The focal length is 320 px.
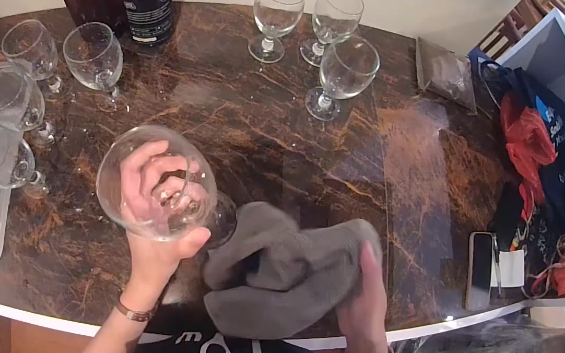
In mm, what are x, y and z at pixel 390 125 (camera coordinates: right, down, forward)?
(207, -93, 581)

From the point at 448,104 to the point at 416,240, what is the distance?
31.4 centimetres

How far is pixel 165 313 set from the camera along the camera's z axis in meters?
0.418

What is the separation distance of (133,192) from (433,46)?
681 millimetres

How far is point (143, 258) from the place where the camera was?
25.0 cm

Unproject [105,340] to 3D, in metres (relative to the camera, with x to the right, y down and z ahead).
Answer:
(-0.170, 0.171, 0.262)

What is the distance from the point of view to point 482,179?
61.3 cm

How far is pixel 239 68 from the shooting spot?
1.766ft

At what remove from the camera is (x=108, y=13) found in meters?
0.437

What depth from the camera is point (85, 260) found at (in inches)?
15.41

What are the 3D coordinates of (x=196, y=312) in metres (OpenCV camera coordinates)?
(-0.112, 0.191, 0.411)

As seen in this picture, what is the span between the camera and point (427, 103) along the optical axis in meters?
0.625

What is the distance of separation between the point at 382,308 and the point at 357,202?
0.889 ft

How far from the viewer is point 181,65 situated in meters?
0.515

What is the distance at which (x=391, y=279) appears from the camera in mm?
505

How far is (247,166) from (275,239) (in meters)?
0.245

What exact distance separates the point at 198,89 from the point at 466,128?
578 millimetres
